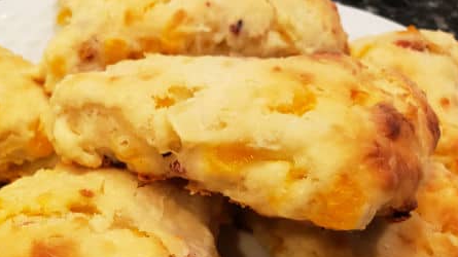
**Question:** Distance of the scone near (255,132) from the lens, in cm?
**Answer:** around 24.3 cm

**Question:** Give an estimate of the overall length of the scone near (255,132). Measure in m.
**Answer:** around 0.095 m

